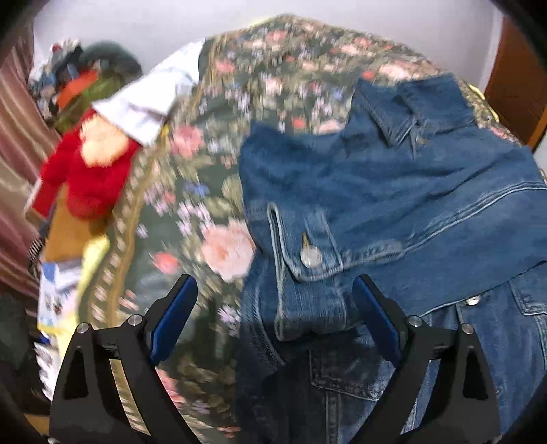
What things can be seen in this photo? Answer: There is a denim jacket, a floral bedspread, a white cloth, what looks like a plush toy, a curtain and two black gripper fingers.
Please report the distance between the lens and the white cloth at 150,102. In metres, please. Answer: 0.330 m
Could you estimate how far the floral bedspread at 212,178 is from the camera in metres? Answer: 0.214 m
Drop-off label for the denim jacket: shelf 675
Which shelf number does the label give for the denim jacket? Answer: Shelf 675
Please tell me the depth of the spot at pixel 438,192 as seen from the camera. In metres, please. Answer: 0.178 m
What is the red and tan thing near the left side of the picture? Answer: It looks like a red and tan plush toy.
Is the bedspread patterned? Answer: Yes, the bedspread is patterned.
